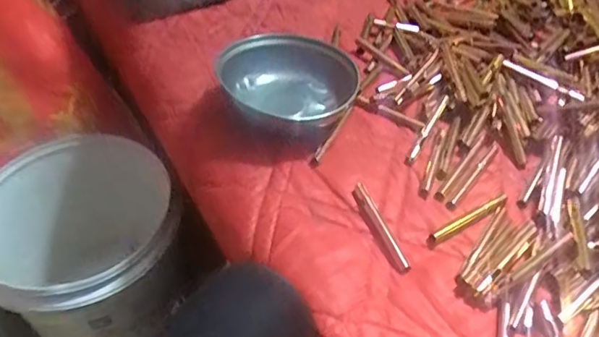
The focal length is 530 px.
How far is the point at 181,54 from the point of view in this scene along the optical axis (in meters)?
0.691

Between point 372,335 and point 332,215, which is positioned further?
point 332,215

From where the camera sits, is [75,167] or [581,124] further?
[75,167]

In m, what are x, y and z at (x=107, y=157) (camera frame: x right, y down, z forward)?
(-0.296, -0.017, 0.822)

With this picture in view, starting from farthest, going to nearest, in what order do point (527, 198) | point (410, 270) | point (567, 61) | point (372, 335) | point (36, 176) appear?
point (36, 176) → point (567, 61) → point (527, 198) → point (410, 270) → point (372, 335)

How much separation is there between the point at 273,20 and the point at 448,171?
301mm

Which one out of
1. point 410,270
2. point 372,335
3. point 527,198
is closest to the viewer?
point 372,335

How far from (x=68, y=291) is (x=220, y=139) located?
28.6cm

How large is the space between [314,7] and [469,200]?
34.5 centimetres

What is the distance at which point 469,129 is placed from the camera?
1.746 feet

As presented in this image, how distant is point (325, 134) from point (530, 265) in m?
0.215

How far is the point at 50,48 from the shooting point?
0.722 meters

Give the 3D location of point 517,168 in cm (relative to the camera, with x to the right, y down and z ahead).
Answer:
(21.1, 0.0, 51.6)

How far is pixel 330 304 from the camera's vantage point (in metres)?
0.394

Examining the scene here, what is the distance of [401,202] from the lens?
480 mm

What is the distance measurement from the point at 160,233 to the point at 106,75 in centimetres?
32.8

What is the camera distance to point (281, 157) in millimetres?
506

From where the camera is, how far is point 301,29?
0.663 meters

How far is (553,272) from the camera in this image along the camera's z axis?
41.7 centimetres

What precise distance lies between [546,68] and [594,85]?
0.052 m

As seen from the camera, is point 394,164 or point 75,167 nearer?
point 394,164

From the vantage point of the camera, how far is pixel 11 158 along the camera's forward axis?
2.433 feet

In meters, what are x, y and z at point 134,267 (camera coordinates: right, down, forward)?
(-0.200, 0.119, 0.644)
